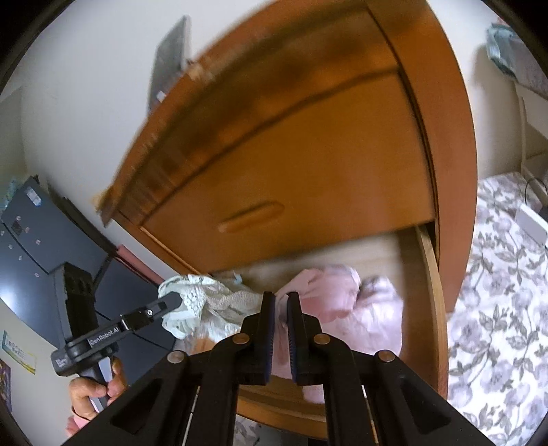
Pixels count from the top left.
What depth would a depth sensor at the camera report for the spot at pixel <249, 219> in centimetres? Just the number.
23.3
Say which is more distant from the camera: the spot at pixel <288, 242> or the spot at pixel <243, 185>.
spot at pixel <288, 242>
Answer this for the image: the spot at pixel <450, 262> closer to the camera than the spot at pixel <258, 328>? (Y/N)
N
